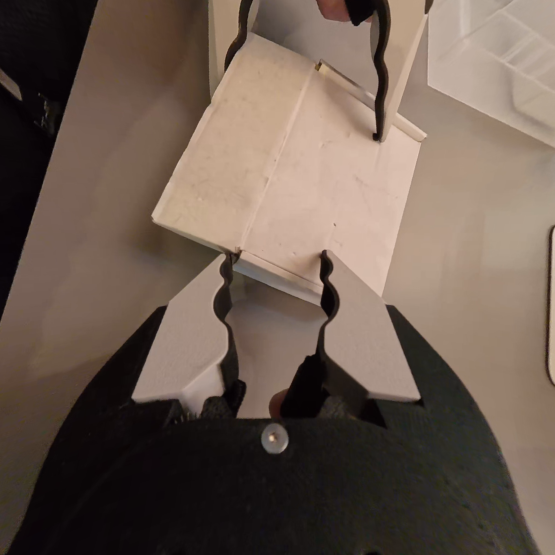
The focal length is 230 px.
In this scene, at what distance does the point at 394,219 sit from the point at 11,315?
0.26m

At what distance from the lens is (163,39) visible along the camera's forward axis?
7.24 inches

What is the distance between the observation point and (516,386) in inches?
10.89

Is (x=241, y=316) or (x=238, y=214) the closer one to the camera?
(x=238, y=214)

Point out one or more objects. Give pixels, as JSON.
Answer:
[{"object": "clear plastic bin", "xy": [495, 69]}]

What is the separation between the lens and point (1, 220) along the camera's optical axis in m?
0.15

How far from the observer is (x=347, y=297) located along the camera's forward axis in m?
0.10

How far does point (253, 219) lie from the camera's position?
0.14 meters

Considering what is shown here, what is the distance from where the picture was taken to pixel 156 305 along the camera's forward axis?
0.544ft

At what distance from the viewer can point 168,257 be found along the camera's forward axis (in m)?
0.17

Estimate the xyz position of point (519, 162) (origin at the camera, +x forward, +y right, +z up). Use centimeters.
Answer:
(31.7, 33.0, 15.6)

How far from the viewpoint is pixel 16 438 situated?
0.447 ft

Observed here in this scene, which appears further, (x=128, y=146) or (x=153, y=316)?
(x=128, y=146)

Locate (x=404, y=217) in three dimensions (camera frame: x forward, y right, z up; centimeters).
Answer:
(24.5, 13.4, 6.3)

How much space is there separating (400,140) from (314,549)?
23.0 centimetres

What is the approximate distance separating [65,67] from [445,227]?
1.183 feet

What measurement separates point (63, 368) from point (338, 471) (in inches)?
7.05

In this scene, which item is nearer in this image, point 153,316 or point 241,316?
point 153,316
